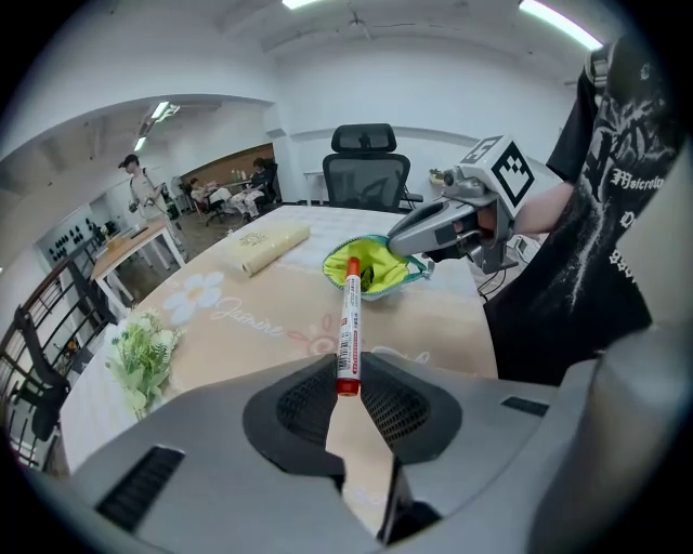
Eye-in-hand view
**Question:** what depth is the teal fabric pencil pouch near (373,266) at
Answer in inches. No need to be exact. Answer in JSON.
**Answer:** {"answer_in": 8}

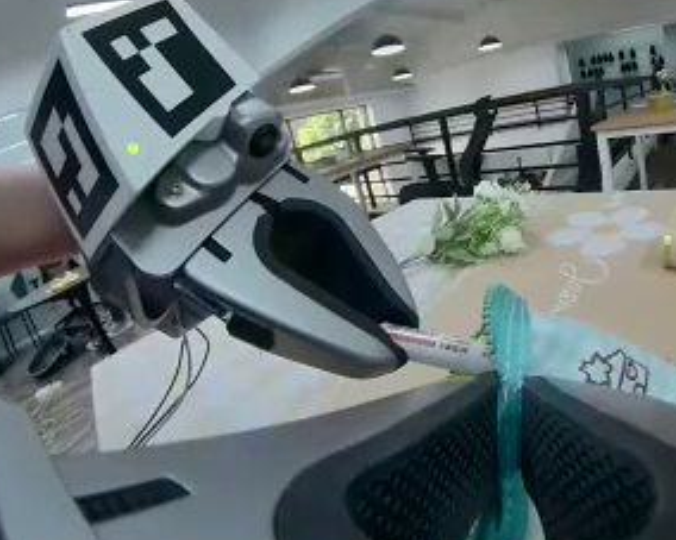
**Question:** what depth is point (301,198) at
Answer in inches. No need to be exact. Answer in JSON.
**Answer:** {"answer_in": 8}

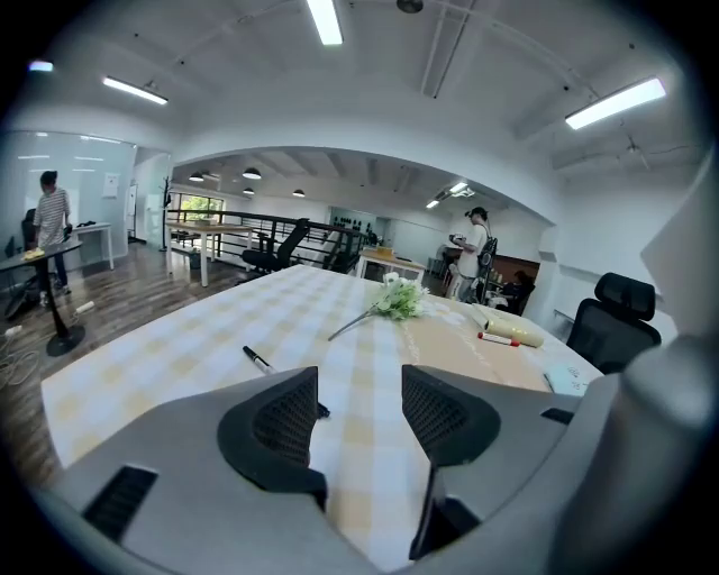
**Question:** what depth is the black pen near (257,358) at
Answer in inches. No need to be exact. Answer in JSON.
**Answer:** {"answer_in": 8}

